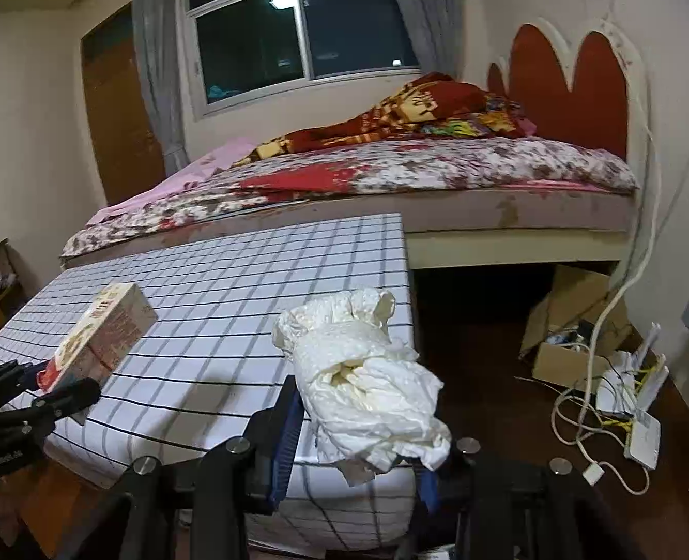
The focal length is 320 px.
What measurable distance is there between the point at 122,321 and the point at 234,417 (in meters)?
0.120

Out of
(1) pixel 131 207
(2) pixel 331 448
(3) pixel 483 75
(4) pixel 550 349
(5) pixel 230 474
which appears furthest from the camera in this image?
(3) pixel 483 75

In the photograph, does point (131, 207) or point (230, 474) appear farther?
point (131, 207)

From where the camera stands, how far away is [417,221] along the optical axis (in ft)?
2.280

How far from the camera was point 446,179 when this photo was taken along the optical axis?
2.118 feet

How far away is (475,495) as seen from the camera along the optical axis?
52 millimetres

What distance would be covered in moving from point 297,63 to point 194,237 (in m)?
1.715

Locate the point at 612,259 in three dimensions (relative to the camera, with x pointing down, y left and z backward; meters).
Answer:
(-0.078, -0.772, -0.678)

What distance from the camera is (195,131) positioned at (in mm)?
1992

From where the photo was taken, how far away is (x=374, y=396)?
3.30 inches

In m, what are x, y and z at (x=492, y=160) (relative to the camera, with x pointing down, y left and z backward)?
(-0.284, -0.342, -0.648)

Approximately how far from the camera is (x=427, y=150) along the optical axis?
889 millimetres

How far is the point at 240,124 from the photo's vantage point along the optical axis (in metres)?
1.965

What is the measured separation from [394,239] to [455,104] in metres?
1.068

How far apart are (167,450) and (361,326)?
22.5 centimetres

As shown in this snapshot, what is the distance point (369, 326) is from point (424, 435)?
0.051 m

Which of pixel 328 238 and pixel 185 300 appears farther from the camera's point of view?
pixel 328 238

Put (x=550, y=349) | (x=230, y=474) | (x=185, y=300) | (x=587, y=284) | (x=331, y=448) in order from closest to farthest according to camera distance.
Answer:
1. (x=230, y=474)
2. (x=331, y=448)
3. (x=185, y=300)
4. (x=550, y=349)
5. (x=587, y=284)

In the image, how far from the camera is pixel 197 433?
22.4 cm

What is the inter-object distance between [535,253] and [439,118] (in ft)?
2.797

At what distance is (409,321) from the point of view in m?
0.313

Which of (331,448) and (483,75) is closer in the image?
(331,448)

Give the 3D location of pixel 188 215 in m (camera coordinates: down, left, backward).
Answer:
(-0.174, 0.407, -0.751)
